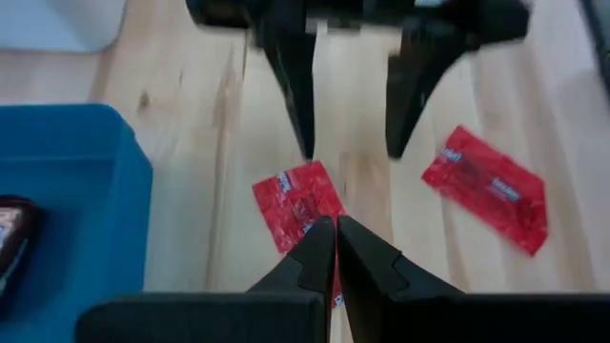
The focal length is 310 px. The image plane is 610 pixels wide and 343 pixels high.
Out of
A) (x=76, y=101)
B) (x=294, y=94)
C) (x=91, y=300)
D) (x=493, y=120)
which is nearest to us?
(x=294, y=94)

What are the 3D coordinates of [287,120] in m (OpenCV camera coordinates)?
(-0.018, -0.047, 0.272)

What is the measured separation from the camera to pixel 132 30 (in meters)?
0.289

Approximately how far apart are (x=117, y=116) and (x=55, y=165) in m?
0.100

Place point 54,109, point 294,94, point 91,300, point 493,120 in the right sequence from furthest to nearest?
point 493,120 > point 91,300 > point 54,109 > point 294,94

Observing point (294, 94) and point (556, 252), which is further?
point (556, 252)

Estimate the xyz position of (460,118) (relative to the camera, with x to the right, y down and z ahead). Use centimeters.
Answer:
(14.3, -5.2, 28.6)

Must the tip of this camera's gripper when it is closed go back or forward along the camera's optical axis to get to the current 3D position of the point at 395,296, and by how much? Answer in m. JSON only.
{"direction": "back", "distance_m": 0.054}

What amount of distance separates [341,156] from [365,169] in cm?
2.3

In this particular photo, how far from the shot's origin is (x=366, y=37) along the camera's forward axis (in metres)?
0.307

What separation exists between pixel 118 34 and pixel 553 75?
428 mm

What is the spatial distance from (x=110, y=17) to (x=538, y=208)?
0.404m

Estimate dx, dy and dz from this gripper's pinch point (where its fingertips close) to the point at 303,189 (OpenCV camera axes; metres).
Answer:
(-0.013, -0.007, 0.143)

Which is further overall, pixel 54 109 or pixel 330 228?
pixel 54 109

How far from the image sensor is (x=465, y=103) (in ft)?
0.957

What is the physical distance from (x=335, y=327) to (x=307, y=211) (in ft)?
0.286

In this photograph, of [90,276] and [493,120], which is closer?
[90,276]

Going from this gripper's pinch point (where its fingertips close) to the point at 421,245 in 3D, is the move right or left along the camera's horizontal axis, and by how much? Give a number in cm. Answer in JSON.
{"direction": "right", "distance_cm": 8.2}

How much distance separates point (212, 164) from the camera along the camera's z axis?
25.5cm

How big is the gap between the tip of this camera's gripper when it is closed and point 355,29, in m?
0.123

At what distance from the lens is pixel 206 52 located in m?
0.288

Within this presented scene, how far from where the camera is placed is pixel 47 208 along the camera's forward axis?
23.2 cm

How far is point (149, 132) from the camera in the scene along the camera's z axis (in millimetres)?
259

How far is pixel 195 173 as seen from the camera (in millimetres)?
251

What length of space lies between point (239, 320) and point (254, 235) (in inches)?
8.24

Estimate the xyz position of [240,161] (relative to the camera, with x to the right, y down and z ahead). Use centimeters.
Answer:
(-5.6, -1.1, 25.7)

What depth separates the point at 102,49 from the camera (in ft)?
0.908
